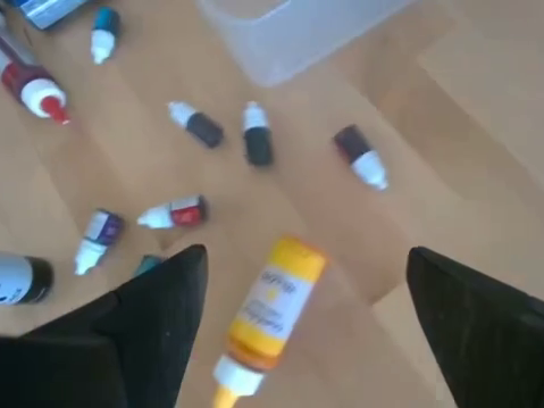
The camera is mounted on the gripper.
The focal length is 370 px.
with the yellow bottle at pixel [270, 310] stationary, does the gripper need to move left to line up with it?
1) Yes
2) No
1)
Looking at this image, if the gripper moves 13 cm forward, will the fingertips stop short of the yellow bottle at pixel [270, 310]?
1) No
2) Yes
1)
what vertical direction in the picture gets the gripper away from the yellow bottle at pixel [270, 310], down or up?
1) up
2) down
1)
